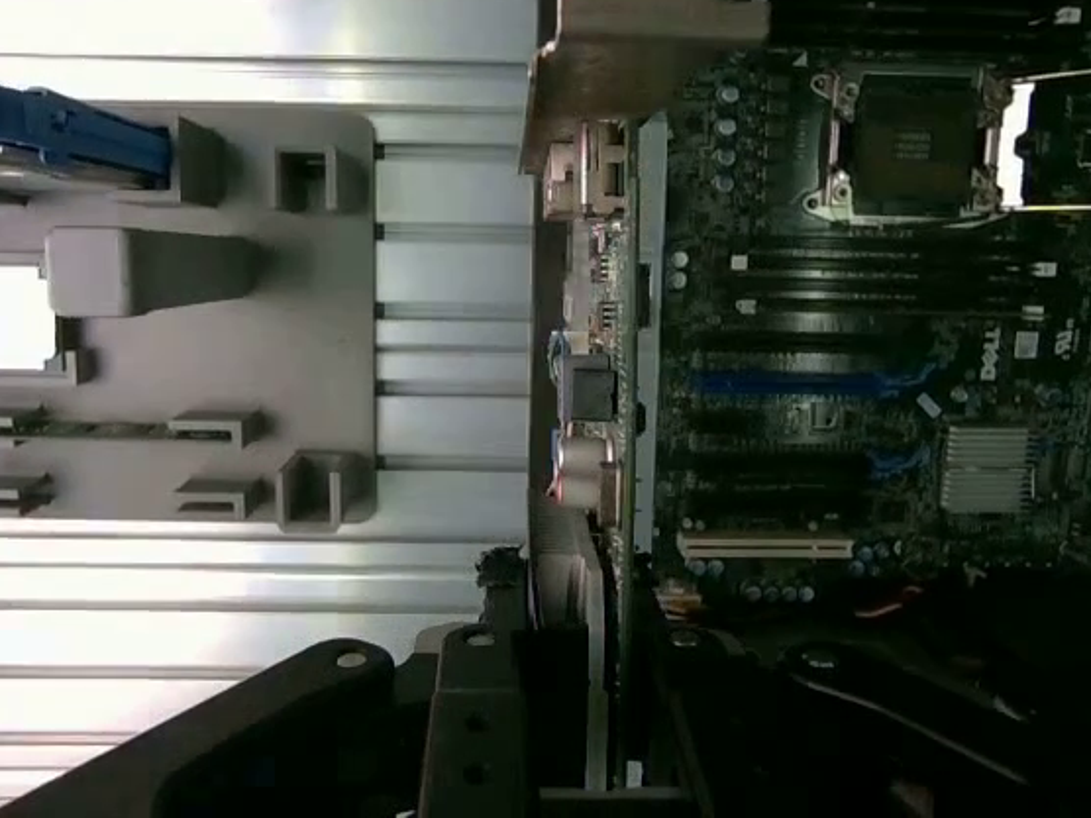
Input: Exceeds 5 cm in width: the CPU socket at (911, 130)? (yes/no)
Output: Yes
Input: what is distance of the CPU socket at (911, 130) to the camera
Report lengths in centimetres.
Output: Estimated at 36.6 cm.
